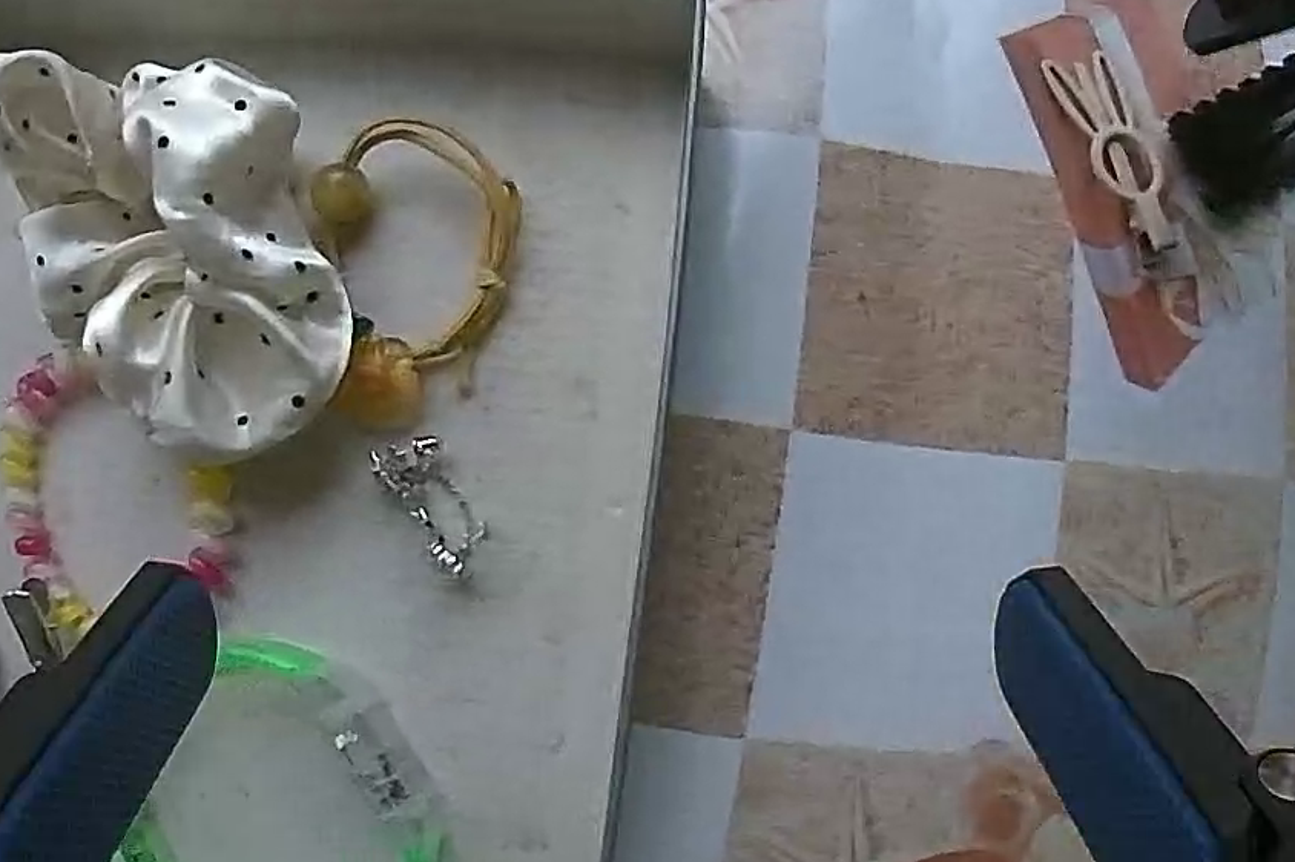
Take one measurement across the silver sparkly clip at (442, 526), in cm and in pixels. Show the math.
Actual size ≈ 3.1 cm
Opposite edges: (399, 444), (467, 573)
Size in pixels = √((467 - 399)² + (573 - 444)²) = 146 px
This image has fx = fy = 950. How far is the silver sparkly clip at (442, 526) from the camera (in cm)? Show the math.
Depth = focal length × actual size / size in pixels = 950 × 3.1 / 146 = 20.2 cm
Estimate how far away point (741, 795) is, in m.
0.179
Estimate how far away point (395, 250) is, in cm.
20.7
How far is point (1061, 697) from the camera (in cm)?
8.7
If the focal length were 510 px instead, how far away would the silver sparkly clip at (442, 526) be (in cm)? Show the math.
Depth = focal length × actual size / size in pixels = 510 × 3.1 / 146 = 10.8 cm
